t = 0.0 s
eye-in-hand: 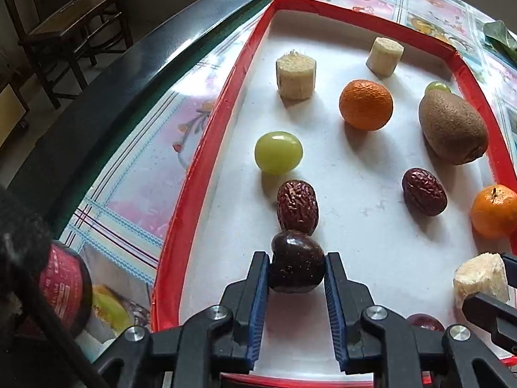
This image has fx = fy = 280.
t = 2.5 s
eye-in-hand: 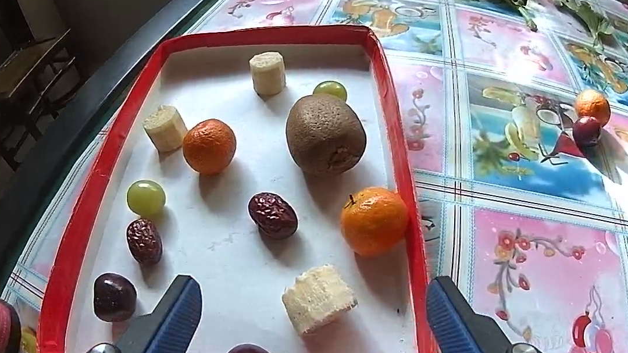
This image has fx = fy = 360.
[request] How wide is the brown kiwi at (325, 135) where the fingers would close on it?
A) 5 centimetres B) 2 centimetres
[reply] A)
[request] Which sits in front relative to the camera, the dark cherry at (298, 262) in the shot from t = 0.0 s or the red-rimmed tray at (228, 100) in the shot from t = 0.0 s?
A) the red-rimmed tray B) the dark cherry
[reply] B)
